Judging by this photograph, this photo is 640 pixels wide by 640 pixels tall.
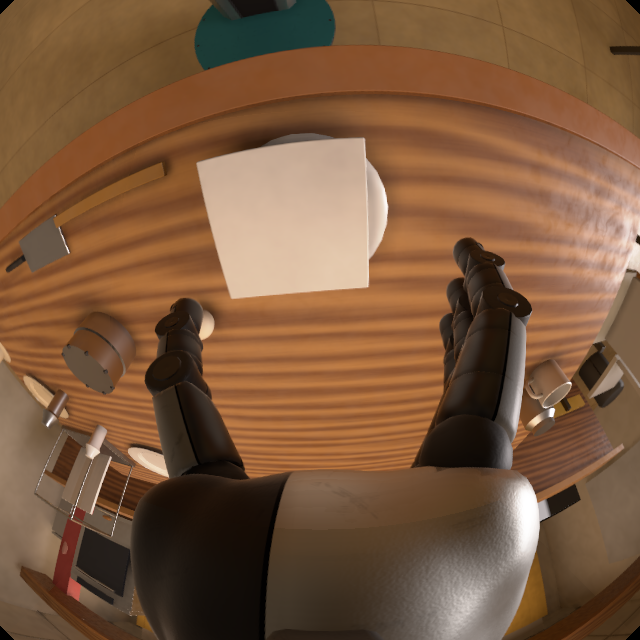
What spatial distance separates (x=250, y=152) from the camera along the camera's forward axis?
0.670ft

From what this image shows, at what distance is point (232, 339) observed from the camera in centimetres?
43.9

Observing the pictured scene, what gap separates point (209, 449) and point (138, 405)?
73.5 cm

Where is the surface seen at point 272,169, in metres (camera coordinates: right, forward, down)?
(-0.043, 0.215, -0.138)

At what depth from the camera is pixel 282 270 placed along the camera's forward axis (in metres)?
0.280

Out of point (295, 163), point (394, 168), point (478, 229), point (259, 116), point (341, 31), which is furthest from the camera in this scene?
point (341, 31)

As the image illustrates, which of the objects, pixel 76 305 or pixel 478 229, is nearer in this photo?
pixel 478 229

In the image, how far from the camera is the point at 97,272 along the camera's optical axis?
13.76 inches

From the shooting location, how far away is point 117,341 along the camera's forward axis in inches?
15.68

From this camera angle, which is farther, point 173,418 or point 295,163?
point 295,163

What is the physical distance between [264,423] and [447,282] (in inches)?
19.90

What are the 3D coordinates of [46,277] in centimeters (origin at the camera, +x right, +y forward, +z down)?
(-57.6, 34.4, -9.0)

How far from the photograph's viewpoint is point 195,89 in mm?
194

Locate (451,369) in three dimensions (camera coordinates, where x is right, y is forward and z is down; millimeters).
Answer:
(60, 111, 23)

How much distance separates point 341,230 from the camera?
0.253 metres

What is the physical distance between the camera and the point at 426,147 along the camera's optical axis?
10.11 inches

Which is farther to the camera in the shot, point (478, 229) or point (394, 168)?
point (478, 229)

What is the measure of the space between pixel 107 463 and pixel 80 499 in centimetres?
23.9

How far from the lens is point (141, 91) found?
25.63 inches

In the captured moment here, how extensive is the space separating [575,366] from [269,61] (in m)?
0.962

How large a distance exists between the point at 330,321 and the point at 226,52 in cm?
85.7

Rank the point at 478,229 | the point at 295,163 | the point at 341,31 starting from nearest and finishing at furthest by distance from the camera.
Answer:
1. the point at 295,163
2. the point at 478,229
3. the point at 341,31

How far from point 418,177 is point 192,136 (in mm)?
283
